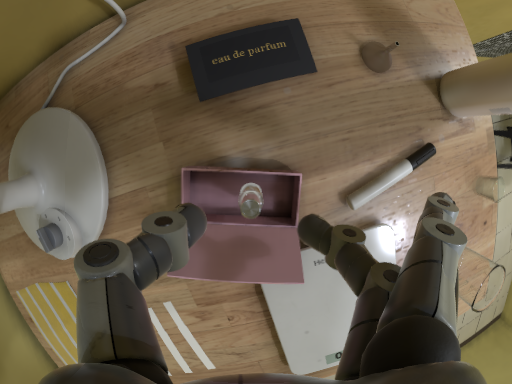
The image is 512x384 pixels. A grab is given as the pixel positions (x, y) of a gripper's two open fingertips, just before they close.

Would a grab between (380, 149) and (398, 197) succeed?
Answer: Yes

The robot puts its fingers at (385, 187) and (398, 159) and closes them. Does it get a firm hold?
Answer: No

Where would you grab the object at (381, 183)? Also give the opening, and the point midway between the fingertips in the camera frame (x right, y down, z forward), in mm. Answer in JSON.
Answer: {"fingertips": [[386, 158], [397, 187]], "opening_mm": 39, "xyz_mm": [160, -22, 256]}

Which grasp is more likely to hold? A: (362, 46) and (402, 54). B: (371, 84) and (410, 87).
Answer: A

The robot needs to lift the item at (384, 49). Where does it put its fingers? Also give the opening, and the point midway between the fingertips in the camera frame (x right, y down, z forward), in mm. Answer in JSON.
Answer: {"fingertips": [[361, 38], [402, 70]], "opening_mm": 60, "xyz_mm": [142, -155, 217]}

